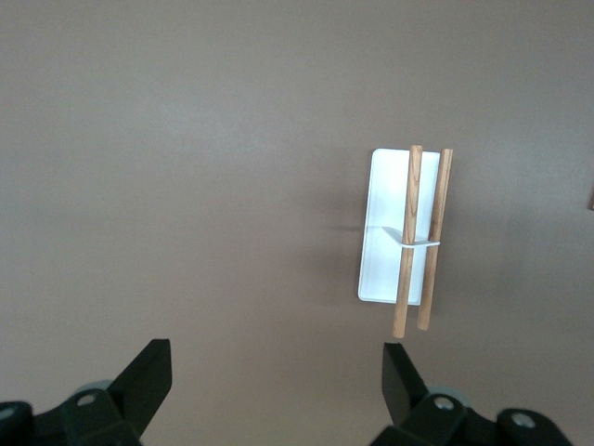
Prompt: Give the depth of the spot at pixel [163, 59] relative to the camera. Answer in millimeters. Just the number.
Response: 546

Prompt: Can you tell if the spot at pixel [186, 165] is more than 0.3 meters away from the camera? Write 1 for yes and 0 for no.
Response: 1

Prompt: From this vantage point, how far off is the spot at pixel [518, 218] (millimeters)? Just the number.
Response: 557

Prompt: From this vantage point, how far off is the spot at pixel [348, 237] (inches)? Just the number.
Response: 22.7

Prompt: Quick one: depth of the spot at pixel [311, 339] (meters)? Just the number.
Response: 0.607

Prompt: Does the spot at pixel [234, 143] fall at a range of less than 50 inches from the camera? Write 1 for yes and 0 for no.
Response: 1

